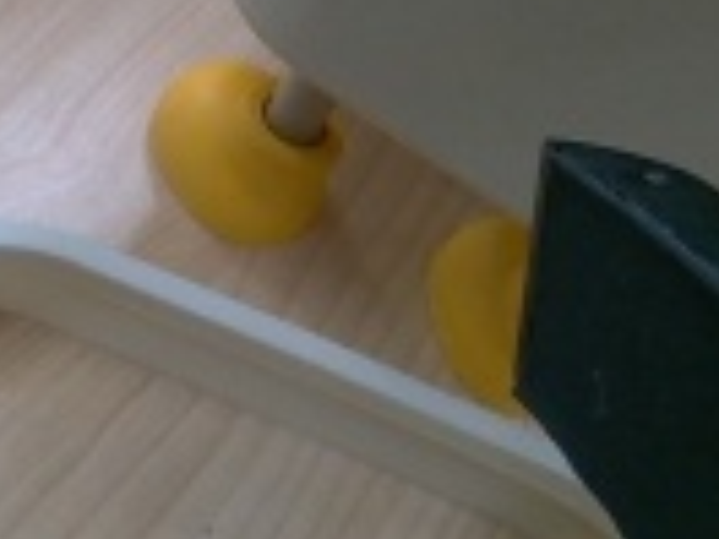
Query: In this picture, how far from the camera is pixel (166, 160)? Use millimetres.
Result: 267mm
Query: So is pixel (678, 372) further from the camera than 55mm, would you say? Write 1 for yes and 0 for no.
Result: 1
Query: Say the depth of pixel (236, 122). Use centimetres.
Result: 25.5cm
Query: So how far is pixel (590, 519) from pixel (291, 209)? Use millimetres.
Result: 87mm
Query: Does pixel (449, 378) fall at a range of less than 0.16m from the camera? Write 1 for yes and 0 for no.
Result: 0
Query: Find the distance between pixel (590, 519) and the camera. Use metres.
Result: 0.262m
